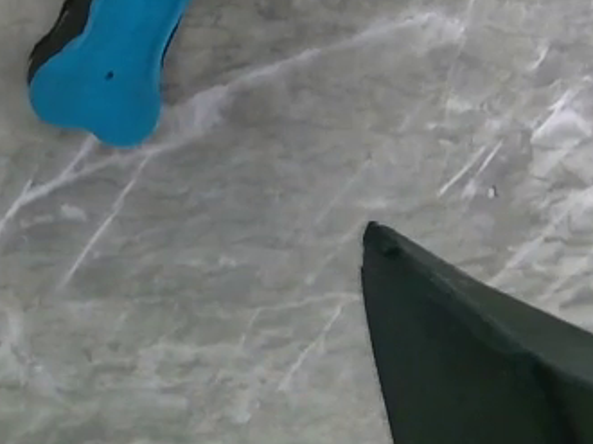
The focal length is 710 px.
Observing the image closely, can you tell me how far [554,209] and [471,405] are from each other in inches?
8.32

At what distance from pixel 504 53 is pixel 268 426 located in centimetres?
17.7

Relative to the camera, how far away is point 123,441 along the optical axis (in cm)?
28.5

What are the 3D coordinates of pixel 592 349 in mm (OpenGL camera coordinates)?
(35, -15, -92)

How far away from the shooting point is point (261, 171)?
24.2 centimetres

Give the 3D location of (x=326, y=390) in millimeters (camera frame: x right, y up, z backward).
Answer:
(11, -70, -308)

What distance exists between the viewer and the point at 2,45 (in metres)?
0.191

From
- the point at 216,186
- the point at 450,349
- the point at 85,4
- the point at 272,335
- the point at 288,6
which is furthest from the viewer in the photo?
the point at 272,335

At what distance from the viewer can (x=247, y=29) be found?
8.44 inches

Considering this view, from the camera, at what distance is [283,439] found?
314 mm

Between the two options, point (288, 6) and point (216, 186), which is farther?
point (216, 186)

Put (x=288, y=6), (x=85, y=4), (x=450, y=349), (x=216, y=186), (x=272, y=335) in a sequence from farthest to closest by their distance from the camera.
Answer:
(x=272, y=335), (x=216, y=186), (x=288, y=6), (x=85, y=4), (x=450, y=349)

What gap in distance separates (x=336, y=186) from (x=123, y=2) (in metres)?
0.108

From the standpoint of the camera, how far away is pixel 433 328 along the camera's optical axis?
0.380 feet

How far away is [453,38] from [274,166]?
0.074 meters

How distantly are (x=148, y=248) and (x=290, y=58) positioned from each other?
0.267ft

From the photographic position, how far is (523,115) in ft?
0.879

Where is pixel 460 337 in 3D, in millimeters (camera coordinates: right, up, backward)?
(23, -16, -106)

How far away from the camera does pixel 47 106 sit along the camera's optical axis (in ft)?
0.607

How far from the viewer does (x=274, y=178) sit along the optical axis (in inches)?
9.66

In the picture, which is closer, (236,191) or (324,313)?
(236,191)

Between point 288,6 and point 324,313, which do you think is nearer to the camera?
point 288,6

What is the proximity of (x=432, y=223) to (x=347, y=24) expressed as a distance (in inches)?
3.56
